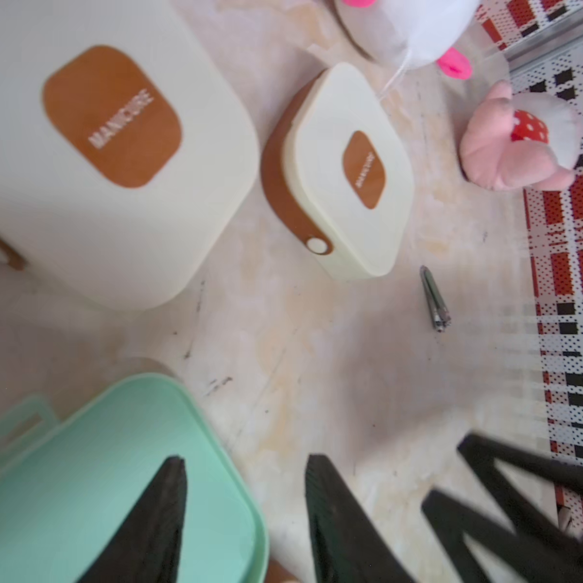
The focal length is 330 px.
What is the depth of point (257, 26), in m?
0.192
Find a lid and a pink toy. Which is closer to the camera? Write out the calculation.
Lid: at (344, 156), depth ≈ 18.9 cm
Pink toy: at (519, 144), depth ≈ 32.1 cm
Depths: 18.9 < 32.1
Closer: lid
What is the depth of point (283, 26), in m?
0.206
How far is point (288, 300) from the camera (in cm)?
18.9
